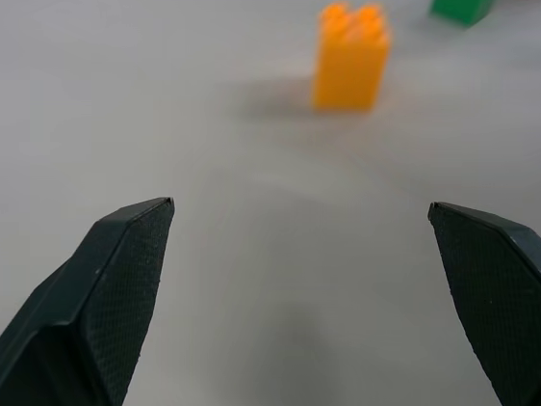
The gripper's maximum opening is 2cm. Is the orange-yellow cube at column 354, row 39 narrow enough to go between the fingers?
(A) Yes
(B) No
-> B
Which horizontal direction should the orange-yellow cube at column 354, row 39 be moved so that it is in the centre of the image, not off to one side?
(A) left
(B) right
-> A
